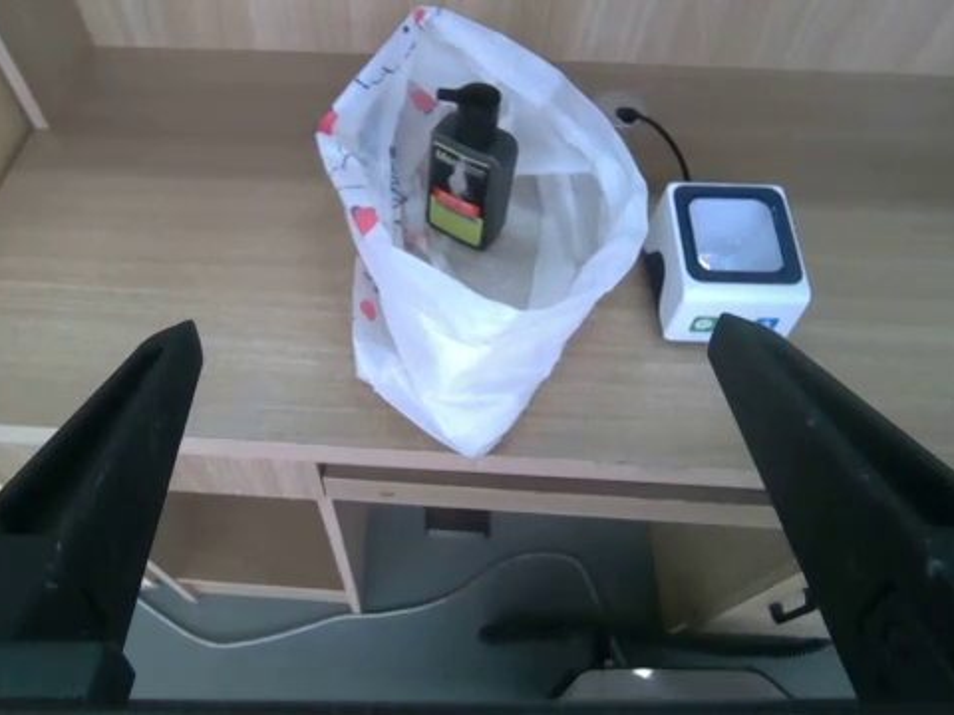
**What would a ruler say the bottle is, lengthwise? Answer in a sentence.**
From one end to the other, the bottle is roughly 13.0cm.

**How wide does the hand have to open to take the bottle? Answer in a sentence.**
From the image, the width of the bottle is estimated at 6.4cm.

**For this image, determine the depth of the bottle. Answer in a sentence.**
From the look of it, the bottle is 47.9cm from the camera.

